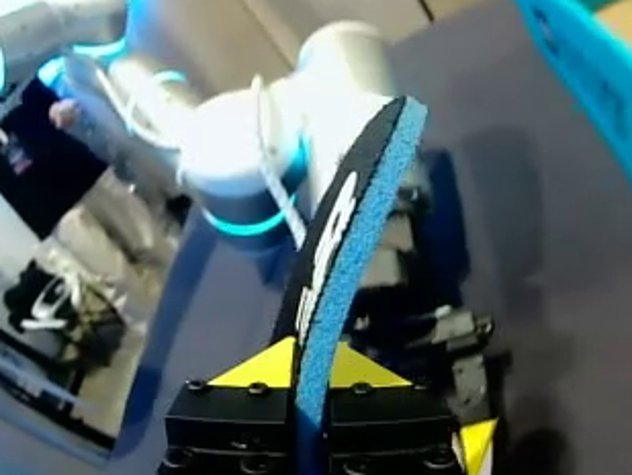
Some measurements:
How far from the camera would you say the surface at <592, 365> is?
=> It's 25 centimetres away.
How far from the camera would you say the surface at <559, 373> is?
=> It's 26 centimetres away.
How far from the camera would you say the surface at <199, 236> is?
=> It's 71 centimetres away.
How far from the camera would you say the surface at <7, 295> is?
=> It's 199 centimetres away.
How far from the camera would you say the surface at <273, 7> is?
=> It's 169 centimetres away.
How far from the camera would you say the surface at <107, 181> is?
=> It's 153 centimetres away.
